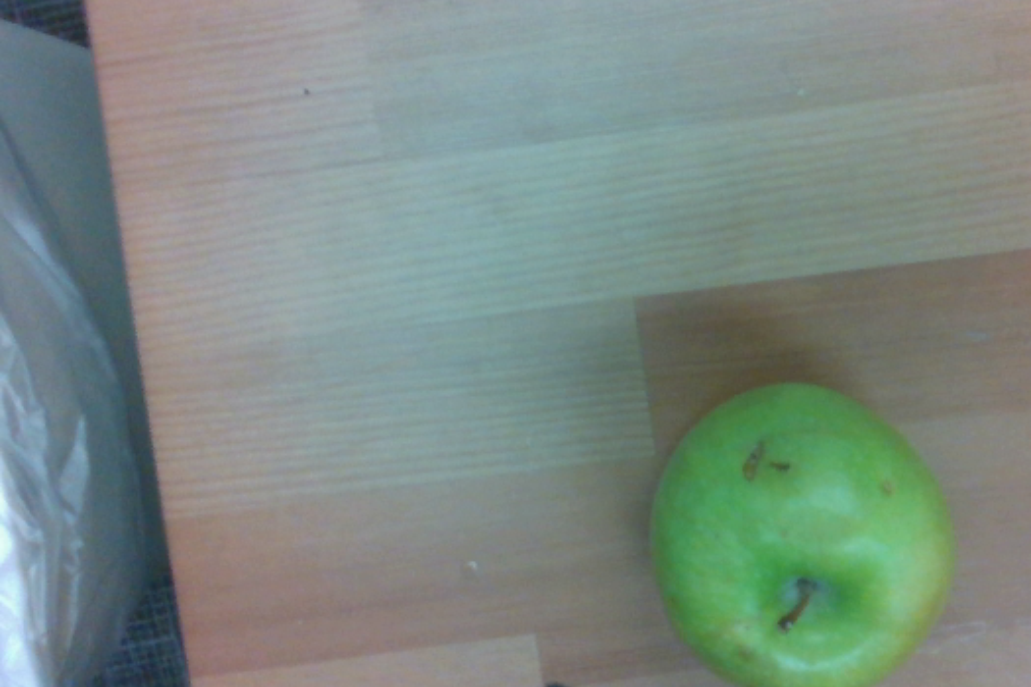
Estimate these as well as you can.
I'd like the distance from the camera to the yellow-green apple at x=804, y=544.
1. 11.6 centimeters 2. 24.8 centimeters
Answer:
2
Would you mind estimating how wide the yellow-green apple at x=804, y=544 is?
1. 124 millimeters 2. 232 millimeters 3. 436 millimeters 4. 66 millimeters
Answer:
4
